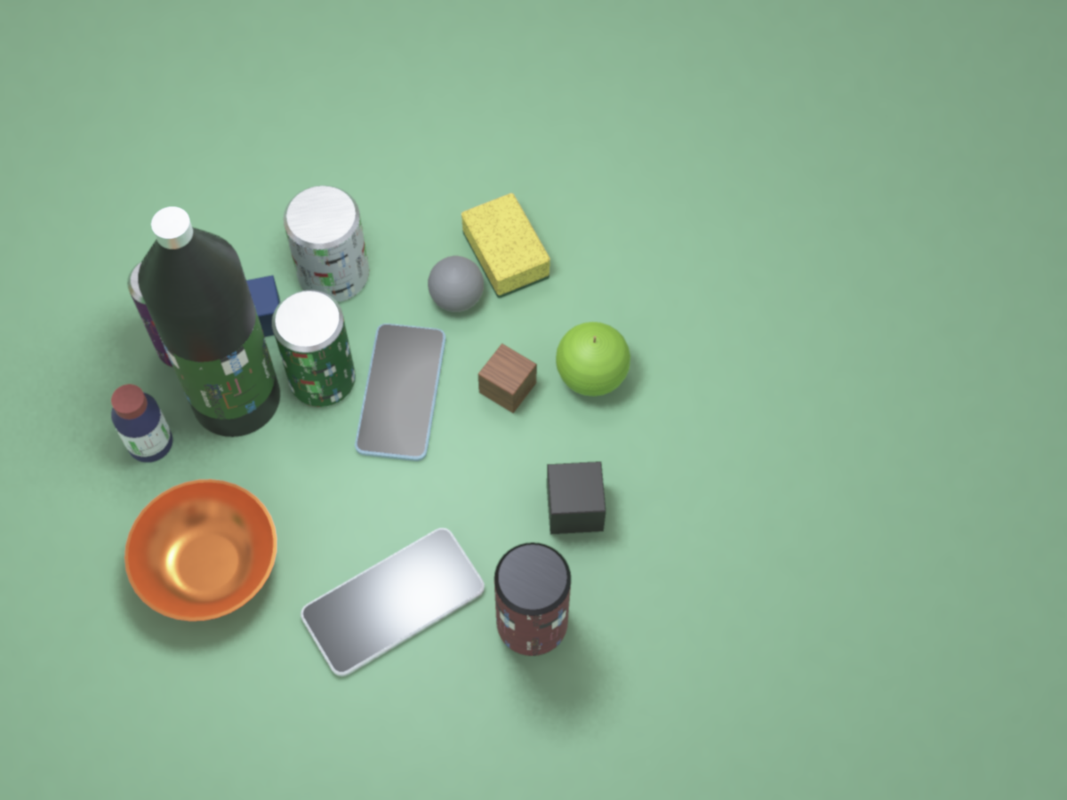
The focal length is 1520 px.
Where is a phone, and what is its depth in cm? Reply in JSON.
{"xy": [392, 601], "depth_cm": 139.7}
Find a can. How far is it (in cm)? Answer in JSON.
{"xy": [532, 598], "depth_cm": 127.9}
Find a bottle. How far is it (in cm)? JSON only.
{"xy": [140, 424], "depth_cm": 140.6}
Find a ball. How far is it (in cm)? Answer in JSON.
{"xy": [455, 284], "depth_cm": 149.9}
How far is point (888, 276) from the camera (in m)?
1.567
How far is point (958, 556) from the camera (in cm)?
142.8
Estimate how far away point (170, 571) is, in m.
1.413
